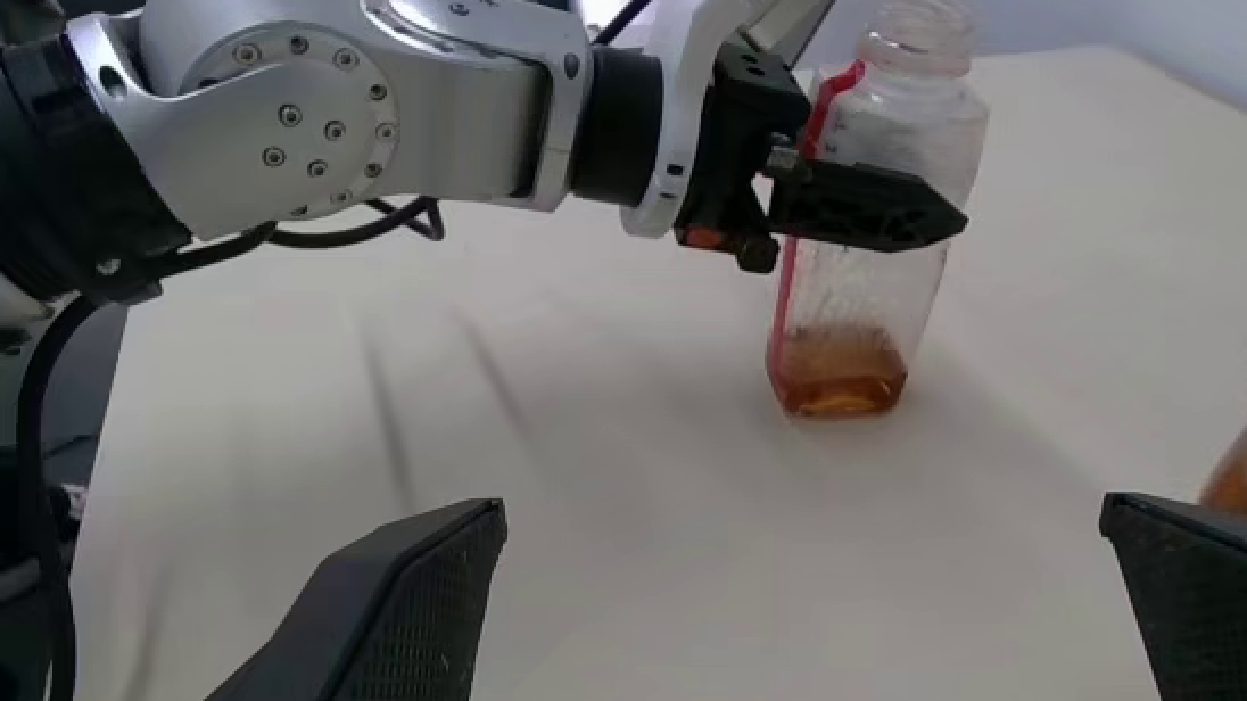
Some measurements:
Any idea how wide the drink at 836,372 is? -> 3.9 cm, roughly.
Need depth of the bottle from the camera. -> Its depth is about 35.9 cm.
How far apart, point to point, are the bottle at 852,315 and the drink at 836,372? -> Looks like 2.8 cm.
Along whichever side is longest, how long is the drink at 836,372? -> It's about 5.8 cm long.
